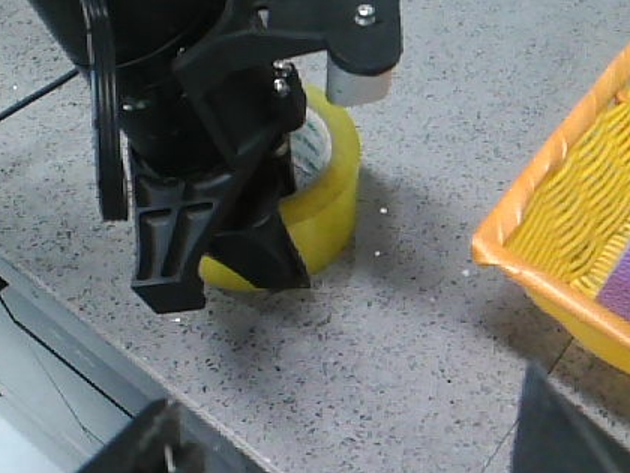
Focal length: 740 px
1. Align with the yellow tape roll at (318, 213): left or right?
Left
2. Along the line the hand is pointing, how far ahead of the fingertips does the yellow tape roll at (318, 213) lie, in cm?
23.8cm
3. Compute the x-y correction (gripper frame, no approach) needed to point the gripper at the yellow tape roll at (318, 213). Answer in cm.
Left by 1.4cm, then down by 3.9cm
